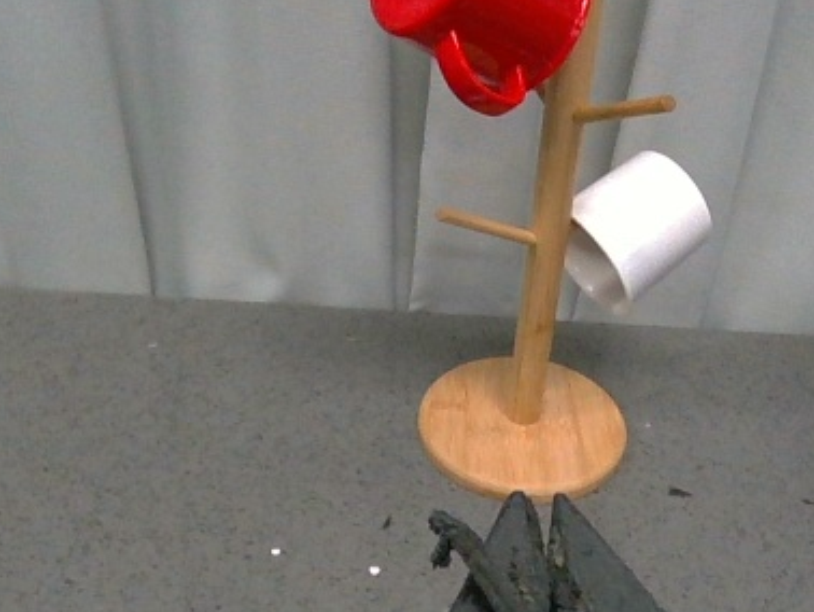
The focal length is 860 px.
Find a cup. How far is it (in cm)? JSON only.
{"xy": [642, 218], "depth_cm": 45.8}
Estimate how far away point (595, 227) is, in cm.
45.4
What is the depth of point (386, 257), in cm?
62.9
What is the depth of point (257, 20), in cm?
53.6
